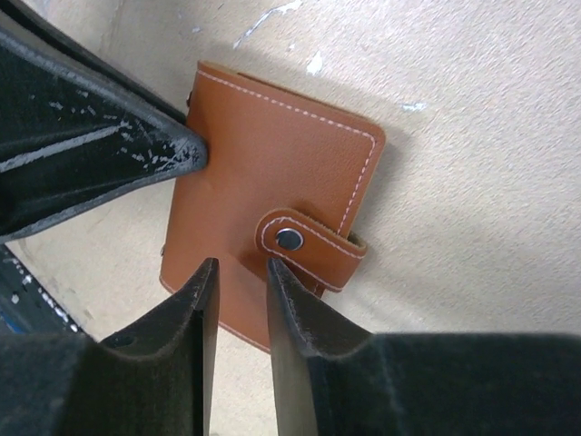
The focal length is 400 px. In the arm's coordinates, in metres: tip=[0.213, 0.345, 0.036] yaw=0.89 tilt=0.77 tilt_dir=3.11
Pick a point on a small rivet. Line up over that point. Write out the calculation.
Small rivet: pixel (288, 235)
Spot straight below the gripper: (254, 256)
Gap right in the picture ~ 0.016 m
Gap up in the picture ~ 0.013 m
Picture right, in the arm's axes = (cos(yaw), sin(yaw)) = (cos(0.89), sin(0.89)) = (0.629, 0.777)
Picture up, in the arm's axes = (-sin(yaw), cos(yaw)) = (-0.777, 0.629)
Move = gap right * picture right + gap up * picture up = 0.016 * (0.629, 0.777) + 0.013 * (-0.777, 0.629) = (0.000, 0.021) m
Goal = tip + move = (0.213, 0.345) + (0.000, 0.021) = (0.213, 0.366) m
Length of the move = sqrt(0.000**2 + 0.021**2) = 0.021 m
Lined up before moving (within 0.02 m)? 0.021 >= 0.02, so no
